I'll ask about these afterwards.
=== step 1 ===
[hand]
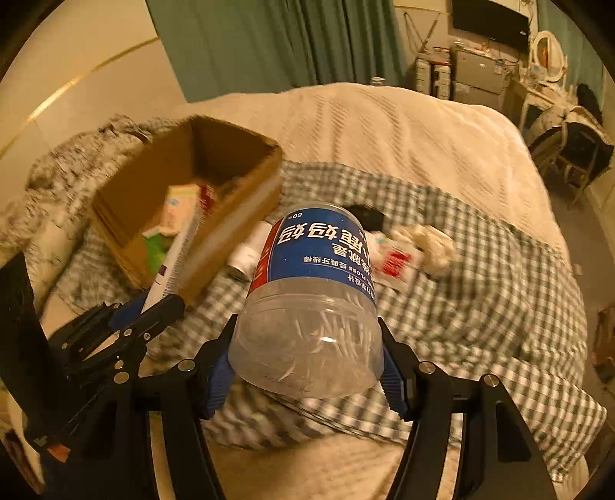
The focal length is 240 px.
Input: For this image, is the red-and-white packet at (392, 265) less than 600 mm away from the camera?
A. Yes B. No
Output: A
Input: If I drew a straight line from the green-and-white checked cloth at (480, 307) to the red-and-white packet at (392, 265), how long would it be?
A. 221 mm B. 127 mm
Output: B
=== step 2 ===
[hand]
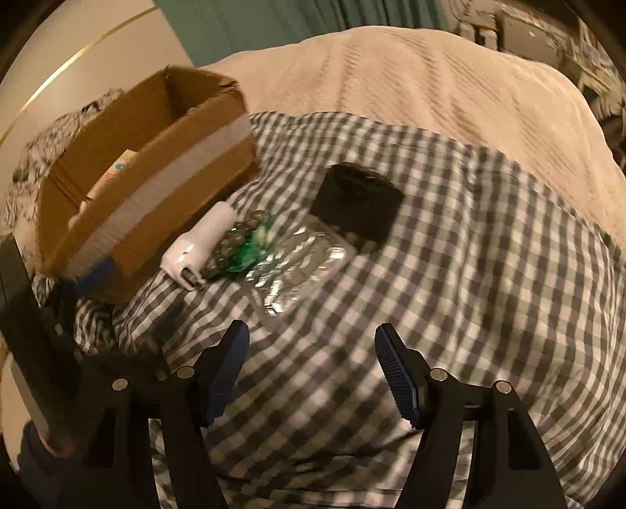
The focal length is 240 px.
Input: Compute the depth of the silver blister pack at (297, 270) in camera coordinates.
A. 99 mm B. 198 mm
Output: B
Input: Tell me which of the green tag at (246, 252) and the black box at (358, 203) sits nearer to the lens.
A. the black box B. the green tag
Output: A
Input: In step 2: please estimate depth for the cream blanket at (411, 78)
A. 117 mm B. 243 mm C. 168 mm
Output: B
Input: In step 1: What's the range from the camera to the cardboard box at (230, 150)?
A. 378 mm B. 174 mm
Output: A
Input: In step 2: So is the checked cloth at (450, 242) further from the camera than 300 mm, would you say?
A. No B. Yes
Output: A
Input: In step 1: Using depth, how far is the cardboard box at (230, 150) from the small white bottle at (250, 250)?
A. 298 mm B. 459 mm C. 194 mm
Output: C
